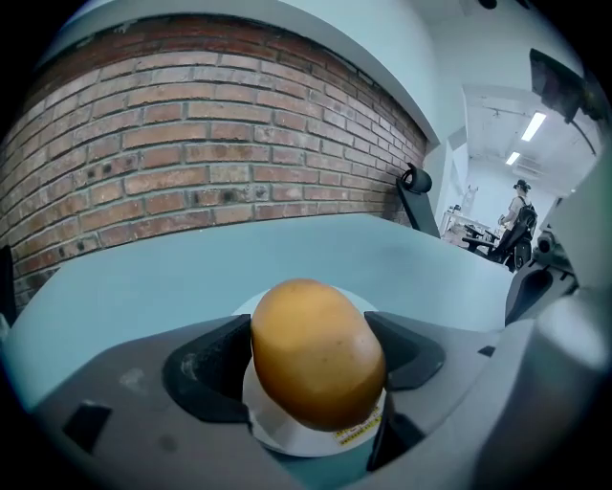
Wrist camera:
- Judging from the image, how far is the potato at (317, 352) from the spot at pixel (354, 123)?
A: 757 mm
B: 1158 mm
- A
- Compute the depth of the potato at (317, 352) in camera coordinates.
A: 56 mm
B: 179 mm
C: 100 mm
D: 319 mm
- A
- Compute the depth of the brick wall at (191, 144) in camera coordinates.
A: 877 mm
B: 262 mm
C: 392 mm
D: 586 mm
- B
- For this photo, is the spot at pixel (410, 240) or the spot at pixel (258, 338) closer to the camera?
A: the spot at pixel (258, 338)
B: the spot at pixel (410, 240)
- A
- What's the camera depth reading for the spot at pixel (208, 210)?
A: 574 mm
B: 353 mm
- B
